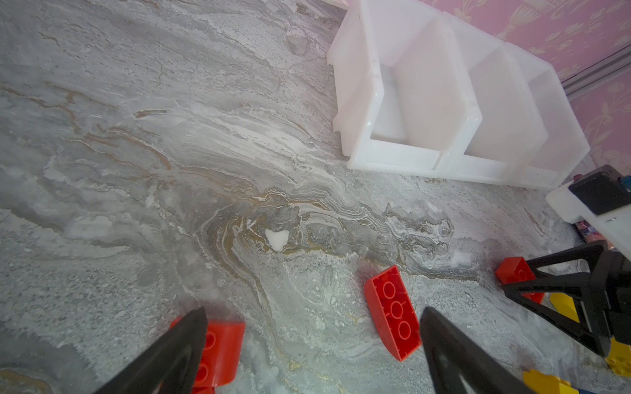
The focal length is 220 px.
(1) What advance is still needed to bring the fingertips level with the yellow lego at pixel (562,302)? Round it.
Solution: approximately 14 cm
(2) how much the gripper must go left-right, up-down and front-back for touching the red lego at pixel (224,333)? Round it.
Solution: 6 cm left; 6 cm down; 3 cm forward
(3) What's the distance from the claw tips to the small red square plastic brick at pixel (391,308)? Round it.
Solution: approximately 13 cm
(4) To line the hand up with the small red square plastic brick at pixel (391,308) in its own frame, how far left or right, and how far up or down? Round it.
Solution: 7 cm right; 8 cm down
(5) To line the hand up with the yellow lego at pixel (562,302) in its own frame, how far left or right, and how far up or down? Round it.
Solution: 34 cm right; 17 cm down
